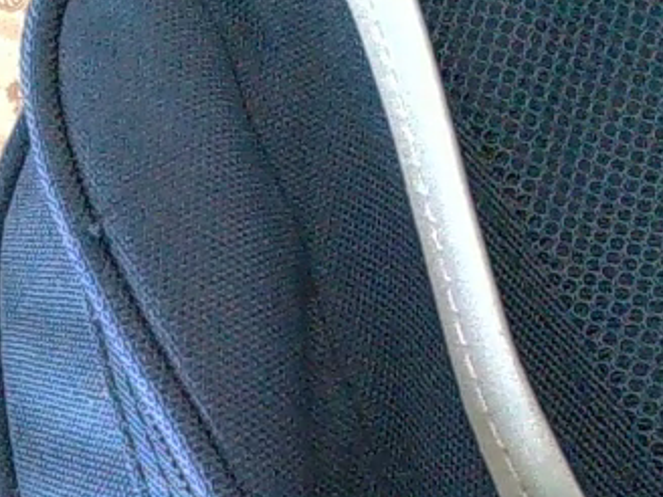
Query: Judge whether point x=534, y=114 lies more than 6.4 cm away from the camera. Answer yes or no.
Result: Yes
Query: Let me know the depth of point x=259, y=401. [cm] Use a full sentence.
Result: Measured from the camera, point x=259, y=401 is 8.7 cm away.
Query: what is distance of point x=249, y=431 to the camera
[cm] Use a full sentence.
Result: Looking through the camera, point x=249, y=431 is about 8.3 cm away.
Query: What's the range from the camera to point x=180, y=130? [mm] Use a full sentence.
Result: Measured from the camera, point x=180, y=130 is 102 mm away.
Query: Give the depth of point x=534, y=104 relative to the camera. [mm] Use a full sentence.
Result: In camera coordinates, point x=534, y=104 has a depth of 111 mm.
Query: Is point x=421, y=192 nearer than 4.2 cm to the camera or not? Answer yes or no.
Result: No
